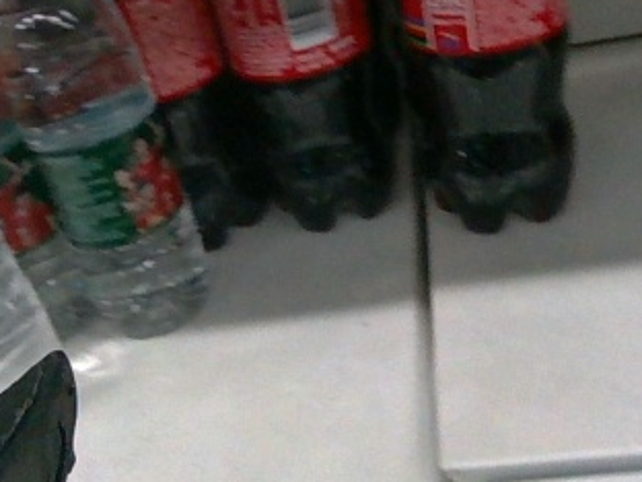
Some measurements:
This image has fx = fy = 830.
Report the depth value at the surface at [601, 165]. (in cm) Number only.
44.0
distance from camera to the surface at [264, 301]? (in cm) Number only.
42.0
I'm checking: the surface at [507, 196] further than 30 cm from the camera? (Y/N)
Y
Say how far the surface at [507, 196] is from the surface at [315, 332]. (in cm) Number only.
11.6
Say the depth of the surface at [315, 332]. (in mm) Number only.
398
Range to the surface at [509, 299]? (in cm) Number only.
37.6
